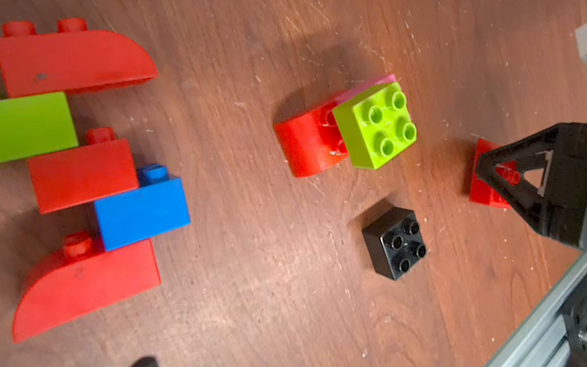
Which is closer to where the photo was taken from, the spot at (60, 79) or the spot at (150, 48)? Answer in a sentence.
The closer one is the spot at (60, 79).
In this photo, does the black brick at pixel (396, 241) lie less than 0.1m from the point the shot was taken from?
No
Which of the spot at (17, 121) and the red brick at pixel (485, 196) is at the front, depth-wise? Answer in a sentence.
The spot at (17, 121) is the nearer one.
